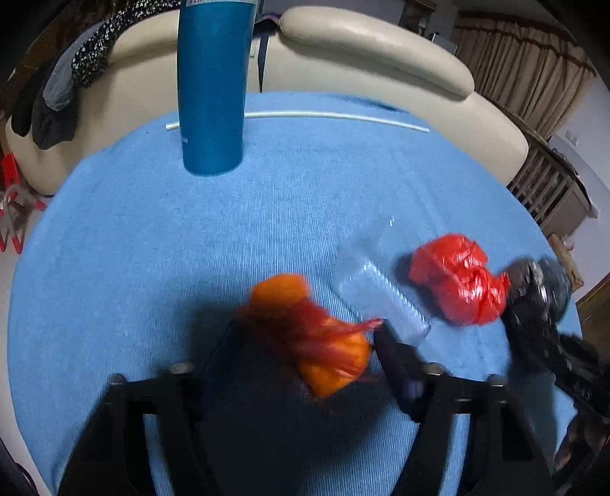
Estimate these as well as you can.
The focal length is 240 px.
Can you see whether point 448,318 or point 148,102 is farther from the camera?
Point 148,102

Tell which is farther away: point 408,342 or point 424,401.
Point 408,342

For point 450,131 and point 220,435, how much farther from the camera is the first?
404 millimeters

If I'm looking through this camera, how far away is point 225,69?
130 millimeters

